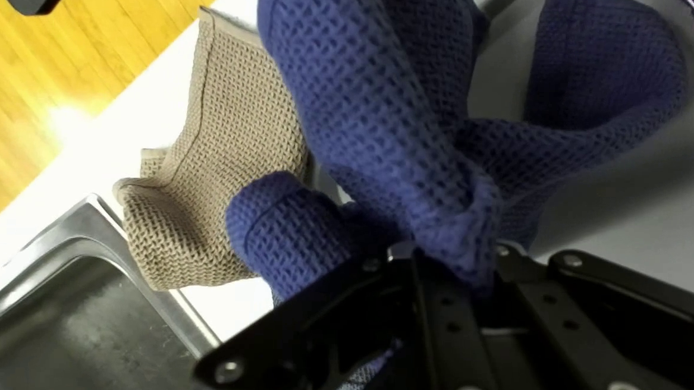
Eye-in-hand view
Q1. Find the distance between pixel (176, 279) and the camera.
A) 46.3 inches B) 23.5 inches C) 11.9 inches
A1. C)

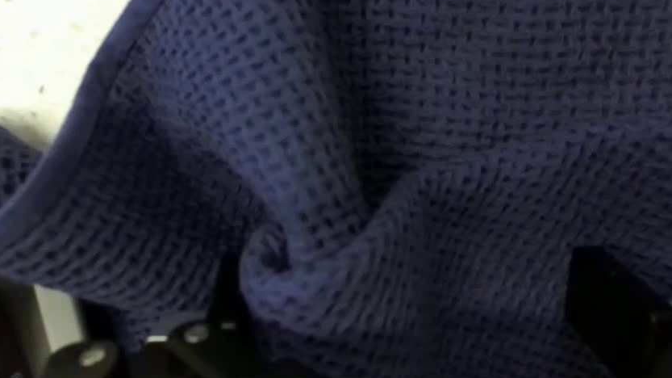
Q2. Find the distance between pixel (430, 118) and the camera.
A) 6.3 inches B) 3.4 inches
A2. A)

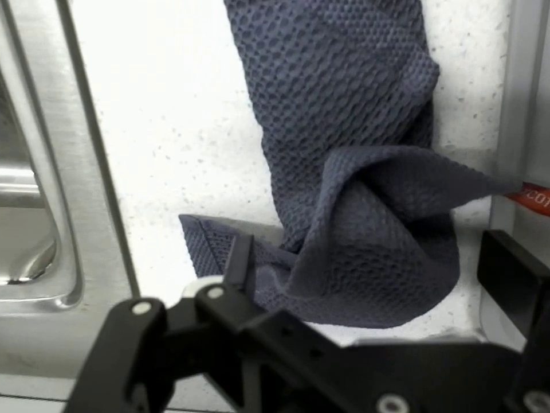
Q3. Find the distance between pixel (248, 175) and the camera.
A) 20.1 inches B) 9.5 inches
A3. B)

